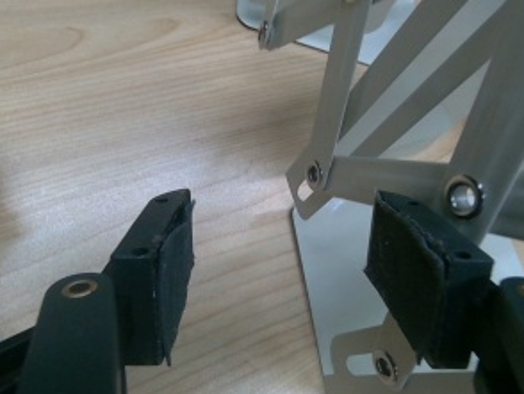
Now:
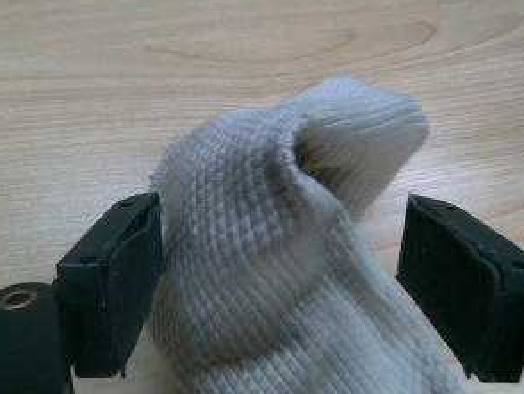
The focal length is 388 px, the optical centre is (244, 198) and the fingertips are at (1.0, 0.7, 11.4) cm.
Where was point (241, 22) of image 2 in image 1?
out of view
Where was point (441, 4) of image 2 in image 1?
[93, 8]
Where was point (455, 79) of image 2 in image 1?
[100, 85]
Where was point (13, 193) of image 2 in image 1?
out of view
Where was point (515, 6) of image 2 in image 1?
[170, 11]
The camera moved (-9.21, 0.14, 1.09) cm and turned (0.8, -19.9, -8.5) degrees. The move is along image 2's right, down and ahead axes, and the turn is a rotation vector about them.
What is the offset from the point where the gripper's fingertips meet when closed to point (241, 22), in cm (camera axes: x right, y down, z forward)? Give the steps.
Match in image 1: out of view, so can't triangulate
Estimated depth ≈ 18.5 cm
Right of the camera = (x − centre x) × depth ÷ focal length = (241 − 244) × 18.5 ÷ 388 = -0.1 cm
Down from the camera = (y − centre y) × depth ÷ focal length = (22 − 198) × 18.5 ÷ 388 = -8.4 cm
Offset = (right, down, depth) − fingertips = (-0.1, -8.4, 18.5) − (1.0, 0.7, 11.4) = (-1.1, -9.1, 7.1) cm
Between the fingers? no
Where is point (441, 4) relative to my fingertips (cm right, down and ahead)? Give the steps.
Match in image 1: (93, 8)
Lens distortion: small
With the camera's turn undone = (93, 8) rotated by (-0.8, 19.9, 8.5) degrees = (262, 16)
Shift in x = 262 − 441 = -179 px
Pixels from centre = 262 − 244 = 18 px
Depth = (focal length × move right − pixels from centre × move ahead) ÷ shift = (388 × (-9.21) − 18 × 1.09) ÷ (-179) = (-3573.48 − 19.62) ÷ (-179) = -3593.1 ÷ (-179) = 20.1 cm
Right of the camera ≈ 10.3 cm
Down from the camera ≈ -10.2 cm
Offset = (right, down, depth) − fingertips = (10.3, -10.2, 20.1) − (1.0, 0.7, 11.4) = (9.3, -10.9, 8.7) cm
Between the fingers? no
